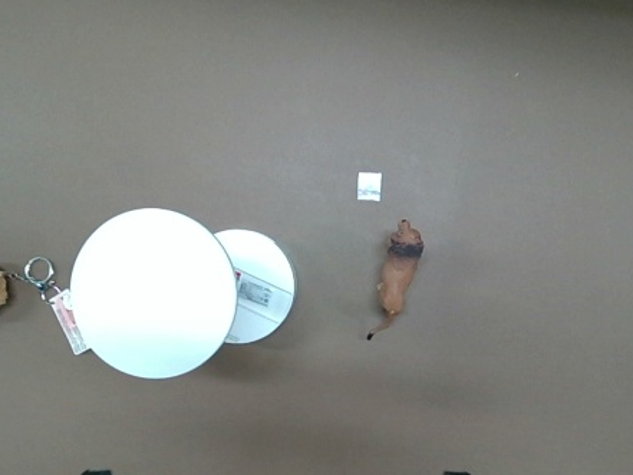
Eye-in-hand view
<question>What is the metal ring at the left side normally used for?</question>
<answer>Holding keys or a keychain</answer>
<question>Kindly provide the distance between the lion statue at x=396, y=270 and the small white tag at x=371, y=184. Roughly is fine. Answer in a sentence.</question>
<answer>As the crow flies, the lion statue at x=396, y=270 to the small white tag at x=371, y=184 is 4 inches.</answer>
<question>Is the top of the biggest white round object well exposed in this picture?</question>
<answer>No, it is so bright that it looks washed out, with hardly any surface detail.</answer>
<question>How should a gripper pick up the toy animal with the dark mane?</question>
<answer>Grasp it gently around the middle of its body rather than by the thin tail.</answer>
